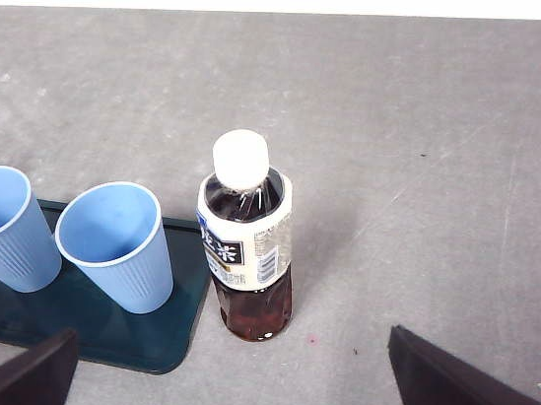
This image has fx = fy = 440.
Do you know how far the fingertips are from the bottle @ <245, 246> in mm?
149
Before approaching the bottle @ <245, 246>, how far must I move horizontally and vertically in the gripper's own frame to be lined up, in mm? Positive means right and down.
[7, 32]
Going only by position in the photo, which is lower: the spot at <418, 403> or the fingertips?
the spot at <418, 403>
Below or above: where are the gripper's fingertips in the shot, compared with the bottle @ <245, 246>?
below
